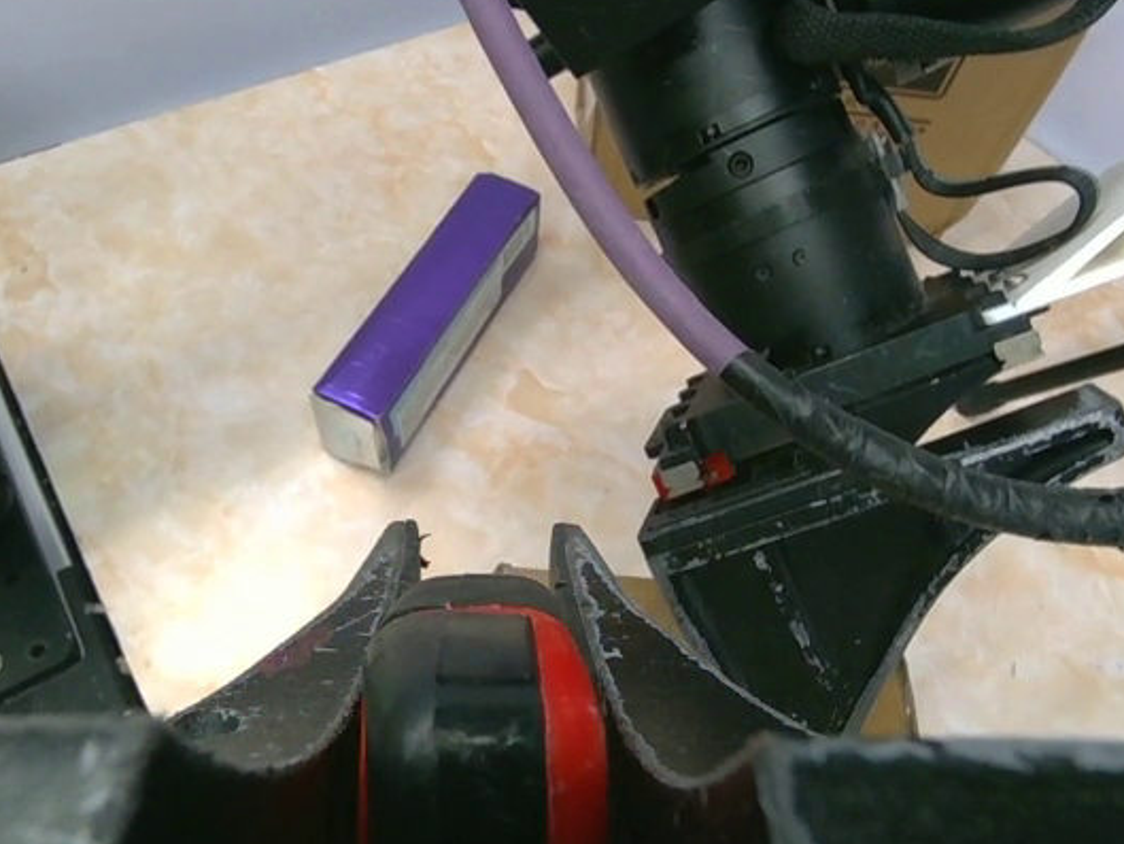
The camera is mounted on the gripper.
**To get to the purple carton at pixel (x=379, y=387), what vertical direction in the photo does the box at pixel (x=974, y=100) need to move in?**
down

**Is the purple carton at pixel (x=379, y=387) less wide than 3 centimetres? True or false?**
false

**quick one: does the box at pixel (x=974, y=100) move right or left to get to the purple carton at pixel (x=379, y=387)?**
left

